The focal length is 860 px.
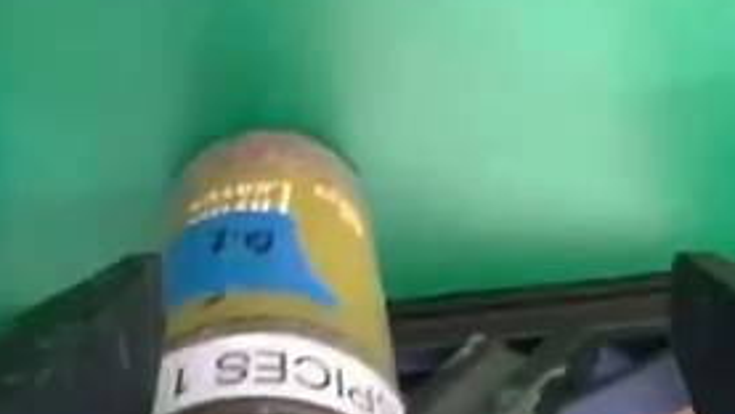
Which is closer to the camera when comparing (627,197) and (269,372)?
(269,372)

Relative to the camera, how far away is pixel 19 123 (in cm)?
17.2

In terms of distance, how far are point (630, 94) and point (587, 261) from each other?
41 mm

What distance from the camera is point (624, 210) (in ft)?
0.630

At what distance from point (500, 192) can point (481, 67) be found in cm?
2.9

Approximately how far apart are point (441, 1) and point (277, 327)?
7.7 centimetres

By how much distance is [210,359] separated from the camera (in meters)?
0.114

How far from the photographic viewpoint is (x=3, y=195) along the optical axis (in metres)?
0.180

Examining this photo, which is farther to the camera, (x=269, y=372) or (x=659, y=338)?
(x=659, y=338)

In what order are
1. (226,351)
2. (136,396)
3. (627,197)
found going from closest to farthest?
(136,396) < (226,351) < (627,197)

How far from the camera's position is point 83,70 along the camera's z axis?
16.8 cm

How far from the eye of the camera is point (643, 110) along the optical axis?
18.0 cm

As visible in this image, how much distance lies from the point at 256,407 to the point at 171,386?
13 mm

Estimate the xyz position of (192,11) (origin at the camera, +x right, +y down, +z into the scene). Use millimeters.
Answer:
(-33, -37, 163)

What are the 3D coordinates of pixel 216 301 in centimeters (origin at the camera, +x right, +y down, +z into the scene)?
(-2.2, 1.3, 12.5)

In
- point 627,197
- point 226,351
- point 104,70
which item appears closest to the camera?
point 226,351

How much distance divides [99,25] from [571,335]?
116 millimetres

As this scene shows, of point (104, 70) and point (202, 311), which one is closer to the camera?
point (202, 311)

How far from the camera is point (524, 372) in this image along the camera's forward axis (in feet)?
0.589

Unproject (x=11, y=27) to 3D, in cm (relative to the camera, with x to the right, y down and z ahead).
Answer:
(-6.8, -3.4, 16.2)

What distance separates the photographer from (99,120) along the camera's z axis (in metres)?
0.173

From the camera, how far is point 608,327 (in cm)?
19.0
